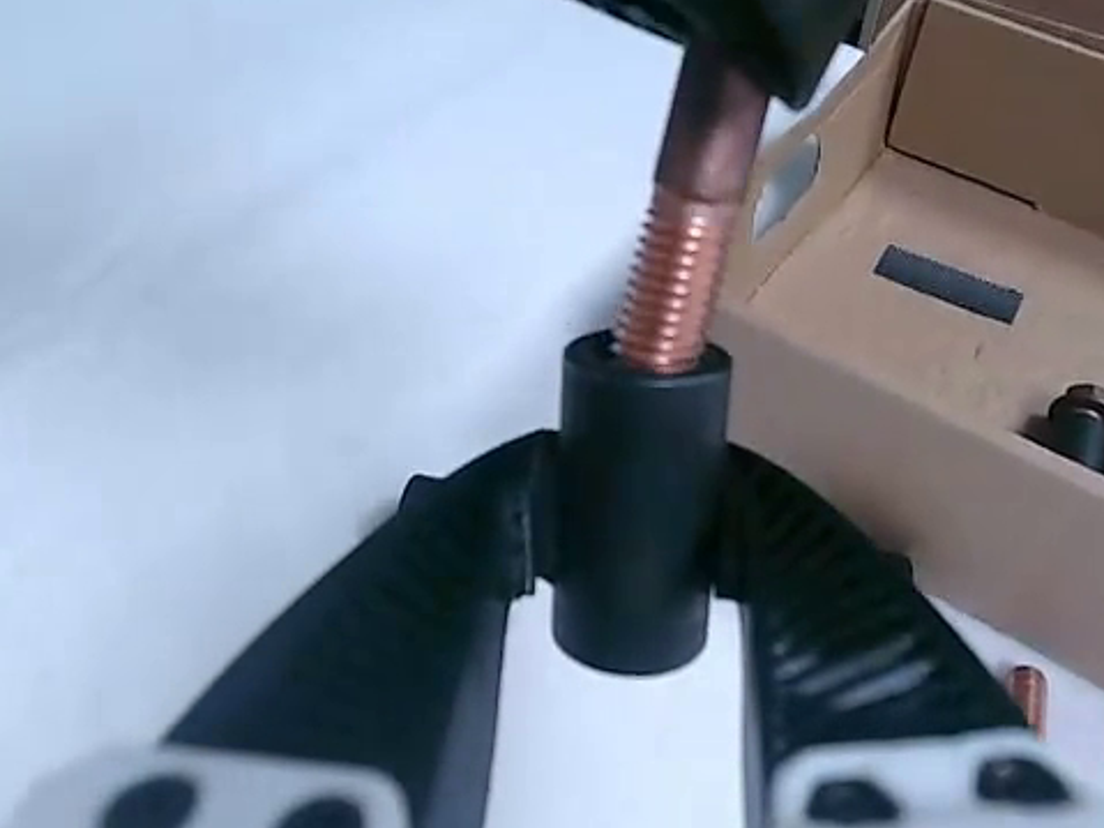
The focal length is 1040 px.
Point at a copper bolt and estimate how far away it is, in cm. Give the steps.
Pixel: (713, 132)
Opposite edges: (652, 369), (729, 65)
Span in pixels = sqrt((729 - 652)**2 + (369 - 65)**2) = 314 px
Real span ~ 3.5 cm
Distance = focal length * real span / span in pixels = 1040 * 3.5 / 314 = 11.6 cm
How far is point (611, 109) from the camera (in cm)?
43.2
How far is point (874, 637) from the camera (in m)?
0.098
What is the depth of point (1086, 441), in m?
0.295
